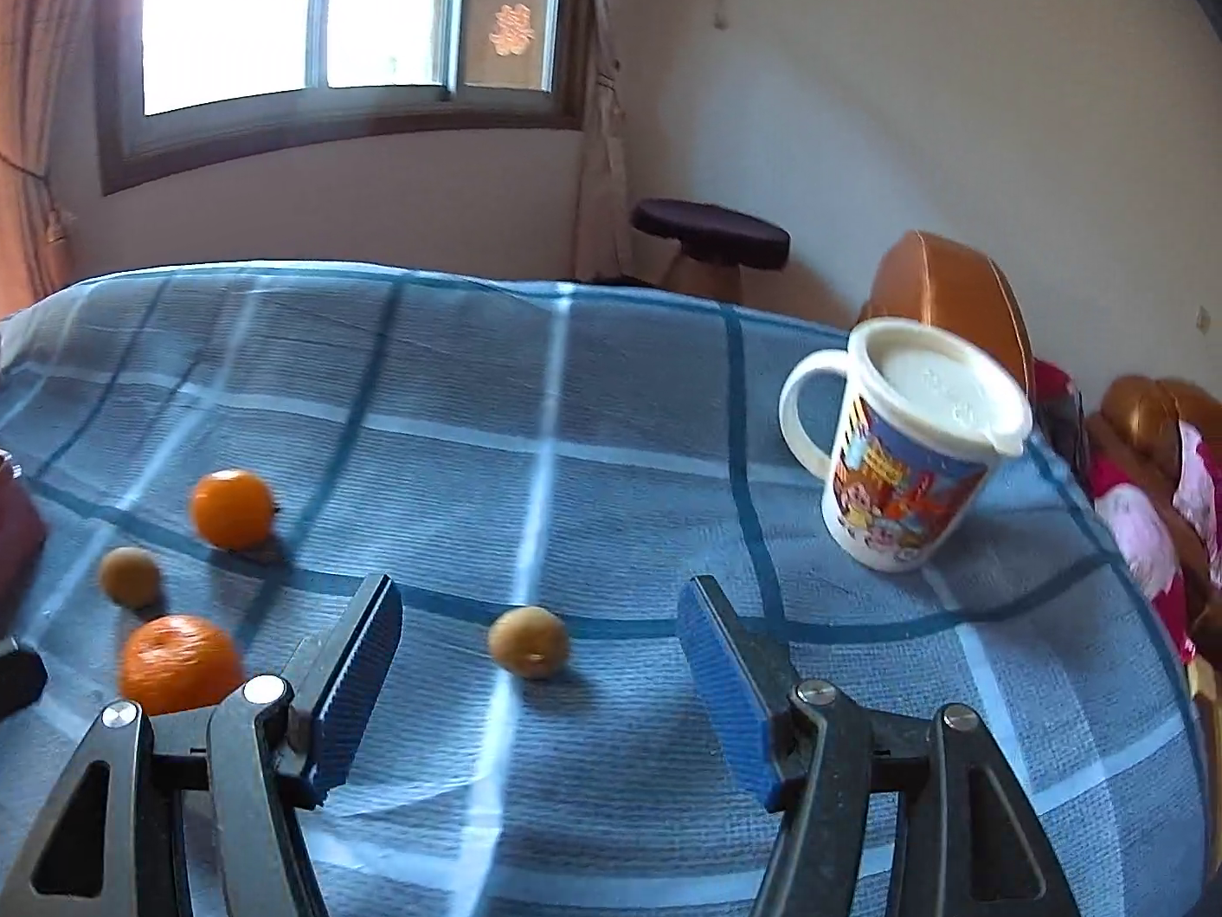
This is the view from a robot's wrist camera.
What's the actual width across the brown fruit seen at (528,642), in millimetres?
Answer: 27mm
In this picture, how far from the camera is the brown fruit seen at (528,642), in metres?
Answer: 0.166m
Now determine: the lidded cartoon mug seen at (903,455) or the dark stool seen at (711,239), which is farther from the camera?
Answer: The dark stool
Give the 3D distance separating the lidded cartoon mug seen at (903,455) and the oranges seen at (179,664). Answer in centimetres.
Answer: 27.0cm
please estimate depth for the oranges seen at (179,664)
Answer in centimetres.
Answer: 12.5cm
